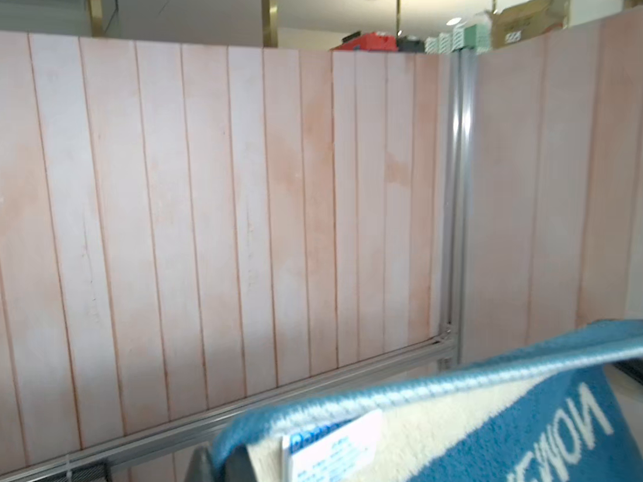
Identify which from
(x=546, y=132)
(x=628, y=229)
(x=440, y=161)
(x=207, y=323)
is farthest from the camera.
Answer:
(x=440, y=161)

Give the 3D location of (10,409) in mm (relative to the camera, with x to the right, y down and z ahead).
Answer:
(-427, 221, 457)

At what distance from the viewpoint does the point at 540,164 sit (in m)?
0.822

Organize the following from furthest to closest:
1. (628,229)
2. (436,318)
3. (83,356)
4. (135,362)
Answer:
1. (436,318)
2. (628,229)
3. (135,362)
4. (83,356)

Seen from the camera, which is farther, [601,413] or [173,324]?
[173,324]

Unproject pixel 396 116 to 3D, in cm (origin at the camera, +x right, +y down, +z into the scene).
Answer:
(13.4, -22.6, 82.7)

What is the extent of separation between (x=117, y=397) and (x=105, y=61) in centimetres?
47.1

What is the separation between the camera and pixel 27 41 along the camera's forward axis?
435 millimetres

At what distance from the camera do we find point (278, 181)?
27.39 inches

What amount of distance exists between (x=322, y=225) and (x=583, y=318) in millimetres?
459

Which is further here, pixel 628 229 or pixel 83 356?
pixel 628 229

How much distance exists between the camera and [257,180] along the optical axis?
0.670 m

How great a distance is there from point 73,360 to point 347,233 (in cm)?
52.7

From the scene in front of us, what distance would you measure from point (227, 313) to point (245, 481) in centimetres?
60.6

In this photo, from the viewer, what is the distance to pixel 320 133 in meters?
0.735

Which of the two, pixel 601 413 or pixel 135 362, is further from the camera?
pixel 135 362

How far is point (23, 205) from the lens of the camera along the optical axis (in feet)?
1.466

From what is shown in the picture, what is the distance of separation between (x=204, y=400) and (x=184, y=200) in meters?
0.321

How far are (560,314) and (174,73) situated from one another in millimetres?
772

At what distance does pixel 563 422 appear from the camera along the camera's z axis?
25.4 cm

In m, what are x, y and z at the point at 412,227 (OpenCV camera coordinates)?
(0.173, -0.025, 0.888)

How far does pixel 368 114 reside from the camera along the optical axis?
0.788 m

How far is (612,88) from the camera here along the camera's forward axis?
740mm
